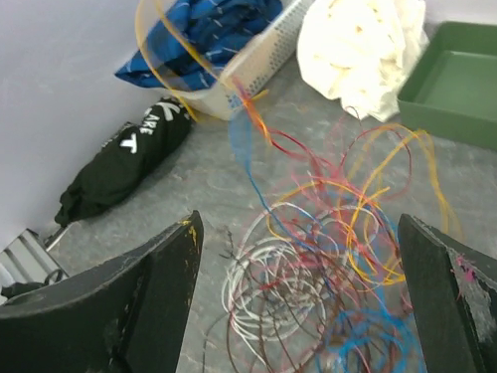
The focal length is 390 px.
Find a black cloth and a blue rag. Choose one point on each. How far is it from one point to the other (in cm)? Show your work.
Black cloth: at (138, 147), depth: about 65.8 cm
Blue rag: at (220, 16), depth: about 60.6 cm
Offset in the image plane: about 25.2 cm
Depth offset = 65.8 - 60.6 = 5.2 cm
Total distance = sqrt(offset in the image plane^2 + depth offset^2) = sqrt(25.2^2 + 5.2^2) = 25.7 cm
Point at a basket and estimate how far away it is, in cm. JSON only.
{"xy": [268, 51], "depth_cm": 69.3}
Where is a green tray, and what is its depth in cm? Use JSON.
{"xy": [484, 86], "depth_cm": 58.1}
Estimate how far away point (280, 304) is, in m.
0.475
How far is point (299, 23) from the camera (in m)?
0.726
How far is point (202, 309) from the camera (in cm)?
50.8
